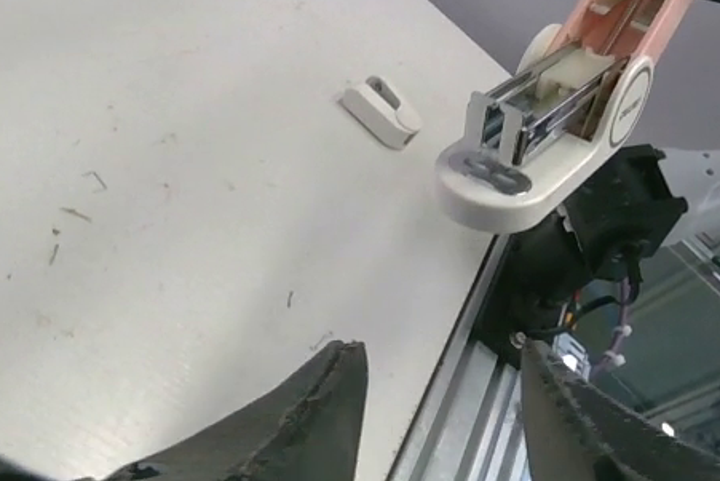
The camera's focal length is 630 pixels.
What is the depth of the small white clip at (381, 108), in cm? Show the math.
Actual span ≈ 6.1 cm
Edges: (358, 85), (411, 138)
Span in the image = √((411 − 358)² + (138 − 85)²) = 75 px
Depth = focal length × actual span ÷ span in the image = 630 × 6.1 ÷ 75 = 51.2 cm
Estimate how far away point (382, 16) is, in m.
0.63
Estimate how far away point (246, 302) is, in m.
0.38
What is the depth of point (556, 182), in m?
0.14
